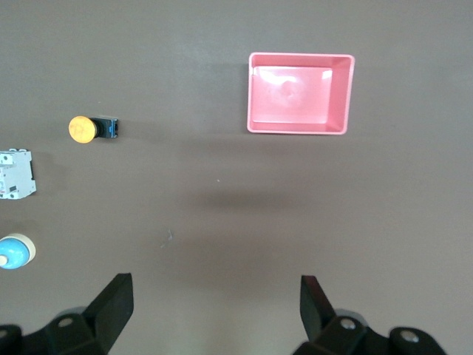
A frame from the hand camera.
1. Please report the left/right offset of the yellow button from the gripper.
[a] left 21.0 centimeters [b] right 21.0 centimeters
a
2. Tell me the horizontal and vertical moves to align the end effector with the pink box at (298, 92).
[a] left 11.2 centimeters, up 16.5 centimeters [b] right 11.2 centimeters, down 16.5 centimeters [c] right 11.2 centimeters, up 16.5 centimeters [d] left 11.2 centimeters, down 16.5 centimeters
c
3. Quick check: fingertips to the pink box, along the approach axis, how far?
[a] 16.5 centimeters [b] 8.4 centimeters [c] 32.6 centimeters
c
